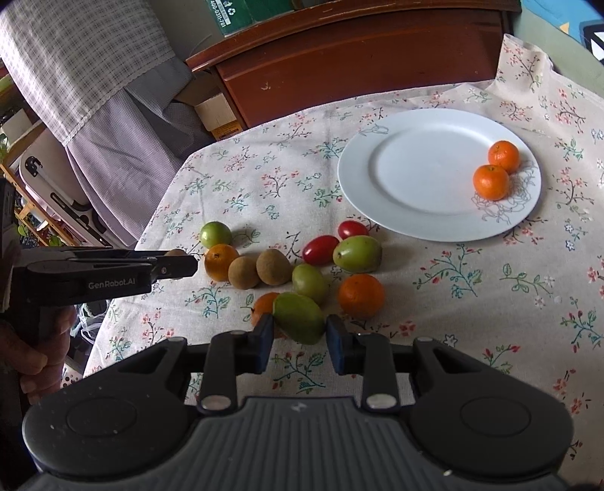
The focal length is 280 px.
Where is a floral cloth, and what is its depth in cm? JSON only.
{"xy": [519, 299], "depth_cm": 14.4}
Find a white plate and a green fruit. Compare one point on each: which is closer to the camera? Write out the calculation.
White plate: pixel (406, 171), depth ≈ 25.1 cm
Green fruit: pixel (296, 314), depth ≈ 14.1 cm
Depths: 14.1 < 25.1
Closer to the camera: green fruit
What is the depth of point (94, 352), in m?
0.252
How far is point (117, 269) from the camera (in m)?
0.144
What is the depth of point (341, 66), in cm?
32.8
